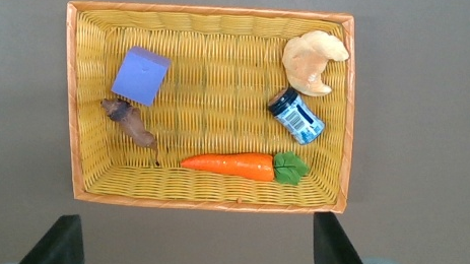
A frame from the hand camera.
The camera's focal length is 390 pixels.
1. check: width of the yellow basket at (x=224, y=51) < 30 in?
yes
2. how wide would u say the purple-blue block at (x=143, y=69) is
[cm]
approximately 6 cm
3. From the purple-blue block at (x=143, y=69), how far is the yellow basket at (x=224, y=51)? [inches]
approximately 5 in
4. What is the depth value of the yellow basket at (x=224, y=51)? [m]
approximately 0.59 m
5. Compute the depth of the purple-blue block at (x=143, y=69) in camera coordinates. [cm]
approximately 53 cm
